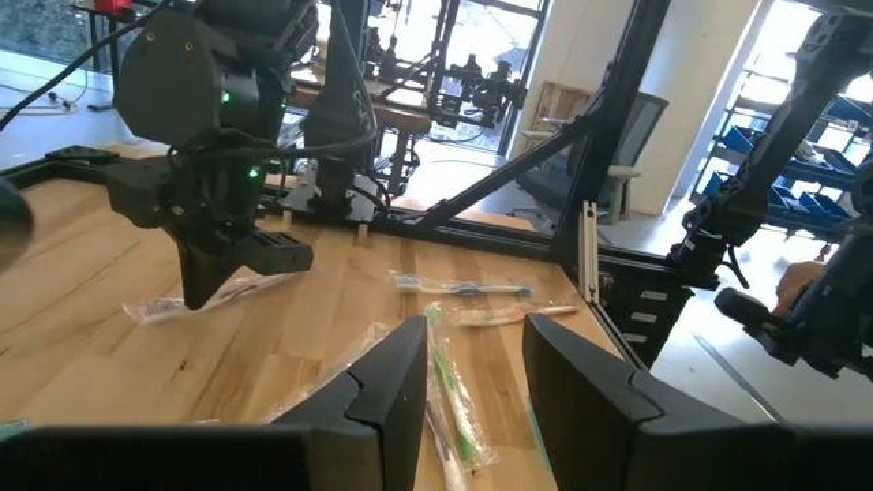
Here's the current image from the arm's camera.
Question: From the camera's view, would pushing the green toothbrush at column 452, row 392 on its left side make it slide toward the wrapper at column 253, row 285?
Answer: No

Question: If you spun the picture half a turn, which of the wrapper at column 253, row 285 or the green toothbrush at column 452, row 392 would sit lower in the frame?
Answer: The wrapper

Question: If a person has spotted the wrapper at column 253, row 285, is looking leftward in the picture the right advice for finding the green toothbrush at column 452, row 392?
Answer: No

